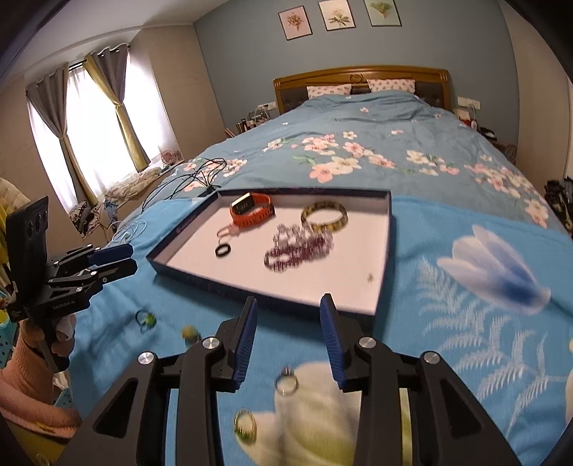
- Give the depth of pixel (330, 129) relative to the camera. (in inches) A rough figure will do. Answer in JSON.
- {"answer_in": 34}
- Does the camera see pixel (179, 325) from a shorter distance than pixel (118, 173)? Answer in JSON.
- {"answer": true}
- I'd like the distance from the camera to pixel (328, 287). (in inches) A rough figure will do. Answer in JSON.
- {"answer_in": 8}
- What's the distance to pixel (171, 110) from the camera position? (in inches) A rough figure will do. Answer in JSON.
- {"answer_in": 73}
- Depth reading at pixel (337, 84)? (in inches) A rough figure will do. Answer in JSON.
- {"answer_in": 64}
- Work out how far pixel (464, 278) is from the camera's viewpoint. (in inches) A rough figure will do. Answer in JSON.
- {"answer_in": 7}
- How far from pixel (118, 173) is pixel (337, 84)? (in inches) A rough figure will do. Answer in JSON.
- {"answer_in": 98}
